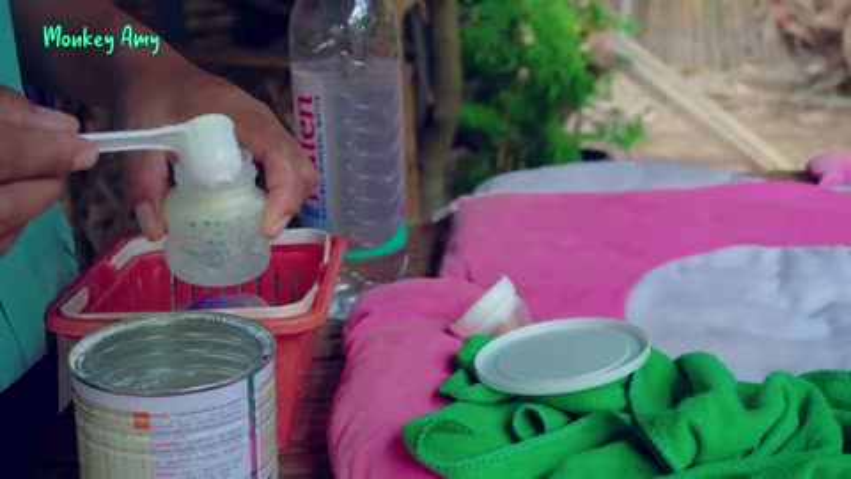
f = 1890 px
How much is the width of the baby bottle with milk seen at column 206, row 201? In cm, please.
5.5 centimetres
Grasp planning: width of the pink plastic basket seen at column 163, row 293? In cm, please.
16.4 centimetres
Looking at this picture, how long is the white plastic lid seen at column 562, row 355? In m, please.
0.099 metres
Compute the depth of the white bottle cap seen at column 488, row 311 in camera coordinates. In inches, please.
45.4 inches
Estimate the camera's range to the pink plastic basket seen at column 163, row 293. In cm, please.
118.7 centimetres
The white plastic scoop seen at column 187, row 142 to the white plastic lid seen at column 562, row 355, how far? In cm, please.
24.1 centimetres
